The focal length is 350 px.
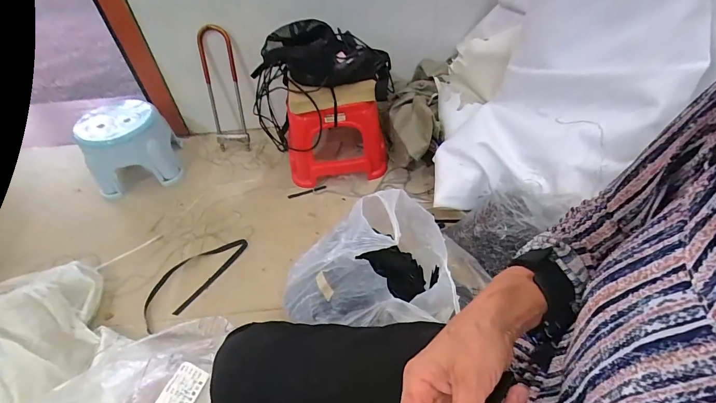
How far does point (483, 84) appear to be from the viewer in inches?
43.03

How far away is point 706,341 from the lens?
0.516ft

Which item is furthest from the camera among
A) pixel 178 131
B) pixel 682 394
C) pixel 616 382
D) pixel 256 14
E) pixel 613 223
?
pixel 178 131

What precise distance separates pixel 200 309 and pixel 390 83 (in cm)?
84.8

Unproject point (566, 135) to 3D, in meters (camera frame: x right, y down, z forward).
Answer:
(0.499, -0.157, 0.840)

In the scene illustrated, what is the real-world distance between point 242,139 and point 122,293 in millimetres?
608

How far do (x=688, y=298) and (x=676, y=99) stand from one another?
0.79 m

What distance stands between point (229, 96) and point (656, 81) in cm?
121.1

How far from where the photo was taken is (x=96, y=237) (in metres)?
1.09

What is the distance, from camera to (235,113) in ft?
4.33

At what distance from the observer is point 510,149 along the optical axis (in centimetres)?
92.7

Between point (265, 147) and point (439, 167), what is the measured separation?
63.1 cm

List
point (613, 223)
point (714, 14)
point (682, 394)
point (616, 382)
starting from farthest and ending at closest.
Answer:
point (714, 14) → point (613, 223) → point (616, 382) → point (682, 394)

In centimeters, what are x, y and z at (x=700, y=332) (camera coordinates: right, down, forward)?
(15.6, 6.0, 16.0)

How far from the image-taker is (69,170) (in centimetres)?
125.1

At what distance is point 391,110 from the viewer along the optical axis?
1.14 meters

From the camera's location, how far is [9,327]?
2.336 ft

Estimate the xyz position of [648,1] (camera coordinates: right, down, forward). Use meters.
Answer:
(0.682, -0.469, 0.824)

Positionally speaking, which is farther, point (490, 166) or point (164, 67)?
point (164, 67)

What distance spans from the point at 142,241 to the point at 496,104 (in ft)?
3.65

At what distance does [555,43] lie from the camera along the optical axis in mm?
931

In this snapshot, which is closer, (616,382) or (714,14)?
(616,382)
